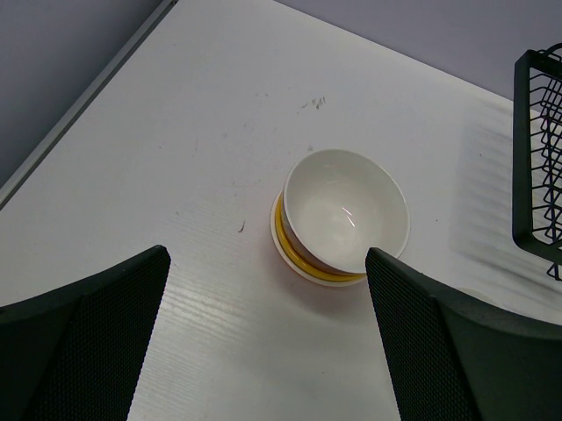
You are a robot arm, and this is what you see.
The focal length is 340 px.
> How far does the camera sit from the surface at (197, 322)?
32.0 centimeters from the camera.
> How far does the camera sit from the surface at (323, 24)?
54.4 centimeters from the camera.
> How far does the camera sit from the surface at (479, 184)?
46.1 centimeters from the camera.
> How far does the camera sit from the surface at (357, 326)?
34.6 centimeters from the camera.
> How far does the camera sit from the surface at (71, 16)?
38.9 centimeters from the camera.
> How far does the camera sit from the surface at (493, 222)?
43.8 centimeters from the camera.
